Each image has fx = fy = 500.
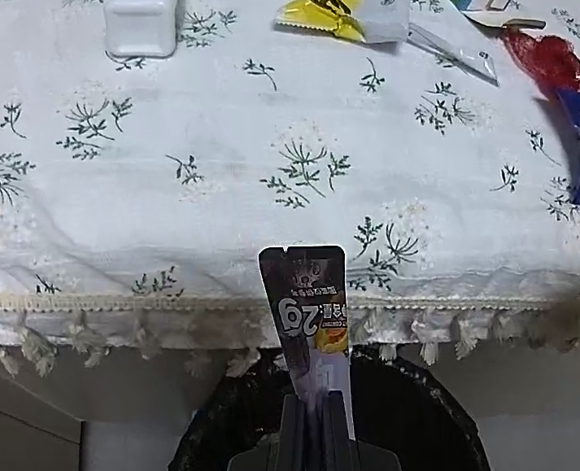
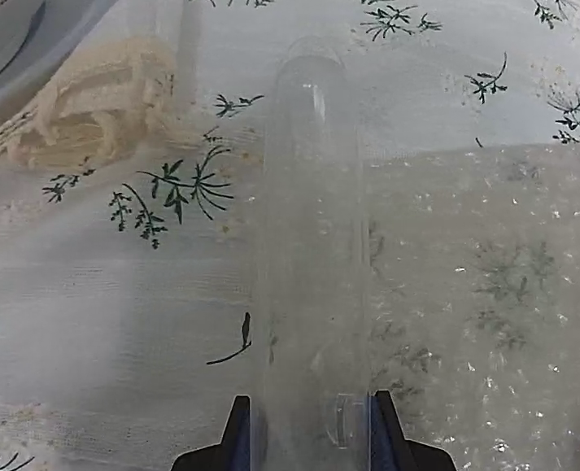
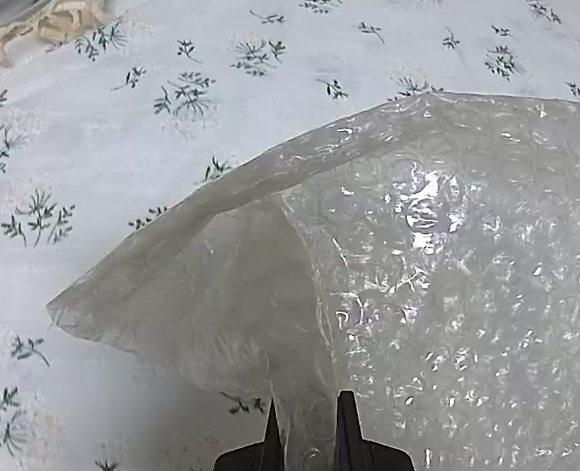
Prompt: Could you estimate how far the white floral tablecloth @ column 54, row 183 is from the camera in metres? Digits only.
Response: 0.280

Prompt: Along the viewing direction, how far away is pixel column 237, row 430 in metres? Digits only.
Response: 0.219

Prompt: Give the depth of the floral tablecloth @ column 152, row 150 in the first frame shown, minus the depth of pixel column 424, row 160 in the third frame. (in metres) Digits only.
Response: 0.104

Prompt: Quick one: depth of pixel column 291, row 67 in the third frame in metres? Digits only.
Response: 0.340

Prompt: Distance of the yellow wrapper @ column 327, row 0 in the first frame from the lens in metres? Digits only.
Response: 0.313

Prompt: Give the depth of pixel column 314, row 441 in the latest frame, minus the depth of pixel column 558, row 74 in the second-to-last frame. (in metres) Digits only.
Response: -0.085

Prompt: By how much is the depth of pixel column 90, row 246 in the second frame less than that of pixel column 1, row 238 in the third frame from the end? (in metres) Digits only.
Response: 0.061

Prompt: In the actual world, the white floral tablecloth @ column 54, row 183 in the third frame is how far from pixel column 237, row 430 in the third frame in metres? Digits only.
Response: 0.181

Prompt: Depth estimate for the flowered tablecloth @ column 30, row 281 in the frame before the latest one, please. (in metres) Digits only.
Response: 0.143

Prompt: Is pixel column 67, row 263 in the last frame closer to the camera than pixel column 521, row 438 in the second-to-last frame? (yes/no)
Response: No

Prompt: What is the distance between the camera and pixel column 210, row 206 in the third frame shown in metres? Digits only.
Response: 0.150

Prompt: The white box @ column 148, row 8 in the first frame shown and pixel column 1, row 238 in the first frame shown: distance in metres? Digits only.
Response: 0.144

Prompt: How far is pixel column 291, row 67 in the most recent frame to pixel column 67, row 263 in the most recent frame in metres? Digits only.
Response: 0.199

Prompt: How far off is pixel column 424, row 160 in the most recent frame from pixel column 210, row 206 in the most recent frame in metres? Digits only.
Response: 0.065

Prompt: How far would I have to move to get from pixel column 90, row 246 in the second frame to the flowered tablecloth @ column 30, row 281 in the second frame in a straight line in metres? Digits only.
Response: 0.023

